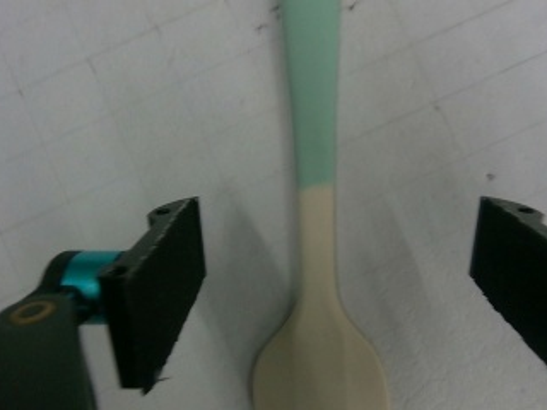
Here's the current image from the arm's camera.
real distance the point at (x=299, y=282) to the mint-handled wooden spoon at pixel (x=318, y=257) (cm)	1.0
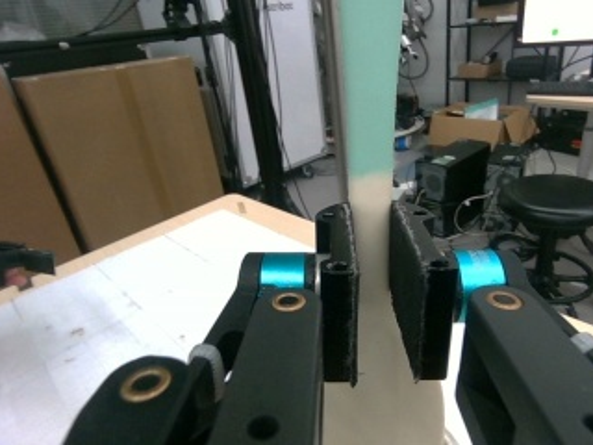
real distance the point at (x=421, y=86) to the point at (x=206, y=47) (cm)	245.5
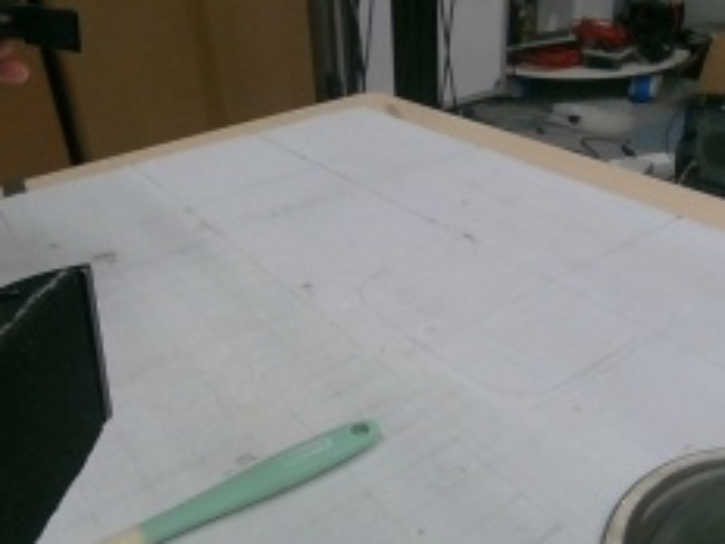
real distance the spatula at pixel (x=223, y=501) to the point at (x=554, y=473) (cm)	13.4
